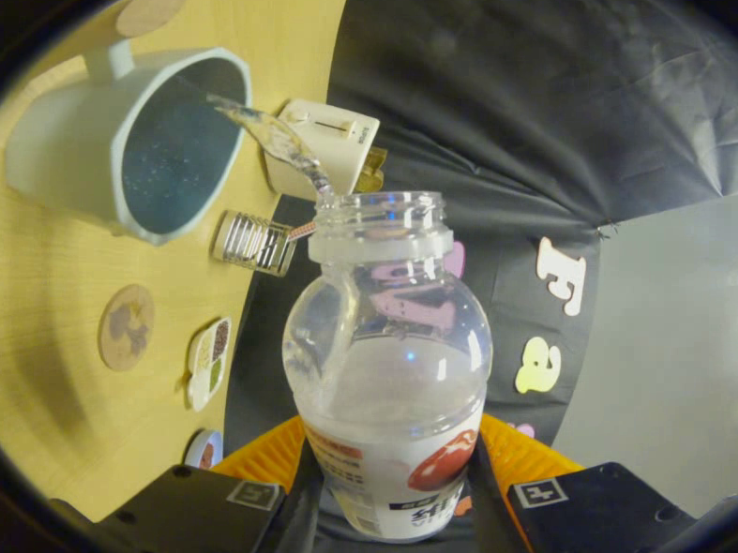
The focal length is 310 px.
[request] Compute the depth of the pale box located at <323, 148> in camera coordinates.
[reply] 42.0 cm
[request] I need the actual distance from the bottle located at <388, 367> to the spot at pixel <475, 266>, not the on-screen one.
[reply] 104.5 cm
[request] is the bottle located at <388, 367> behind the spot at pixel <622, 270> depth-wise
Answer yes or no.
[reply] no
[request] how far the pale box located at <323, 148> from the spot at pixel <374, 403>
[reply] 43.5 cm
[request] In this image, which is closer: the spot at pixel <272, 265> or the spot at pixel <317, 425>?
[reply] the spot at pixel <317, 425>
